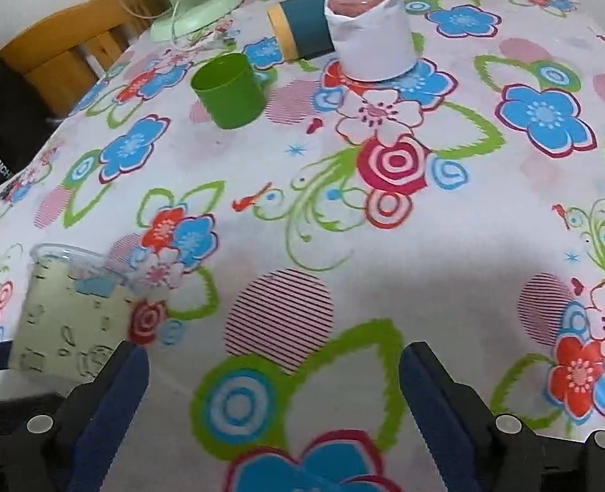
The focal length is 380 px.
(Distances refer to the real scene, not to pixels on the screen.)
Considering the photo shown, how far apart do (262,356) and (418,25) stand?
0.353 m

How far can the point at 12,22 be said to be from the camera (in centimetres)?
65.2

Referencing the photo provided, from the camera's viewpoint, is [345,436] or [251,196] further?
[251,196]

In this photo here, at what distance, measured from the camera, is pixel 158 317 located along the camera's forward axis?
0.708ft

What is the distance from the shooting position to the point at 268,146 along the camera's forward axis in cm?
27.6

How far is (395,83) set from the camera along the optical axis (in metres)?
0.282

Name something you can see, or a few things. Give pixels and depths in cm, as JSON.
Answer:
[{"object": "white-wrapped cup", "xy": [370, 29], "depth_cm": 24.5}, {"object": "green cup", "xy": [228, 90], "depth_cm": 26.9}]

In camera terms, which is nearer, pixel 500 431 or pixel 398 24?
pixel 500 431

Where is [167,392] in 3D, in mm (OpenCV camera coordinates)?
(-73, 81, 185)

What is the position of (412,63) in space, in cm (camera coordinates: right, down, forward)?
(9.4, -15.1, 27.9)

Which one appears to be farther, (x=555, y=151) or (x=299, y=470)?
(x=555, y=151)

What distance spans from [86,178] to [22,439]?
1.121ft

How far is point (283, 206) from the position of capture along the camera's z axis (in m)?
0.238

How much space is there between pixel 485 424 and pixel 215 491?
137 millimetres

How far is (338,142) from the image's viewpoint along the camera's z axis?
257mm

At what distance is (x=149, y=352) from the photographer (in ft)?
0.665

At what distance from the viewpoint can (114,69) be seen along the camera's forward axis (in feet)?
1.663

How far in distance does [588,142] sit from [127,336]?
34.0 cm
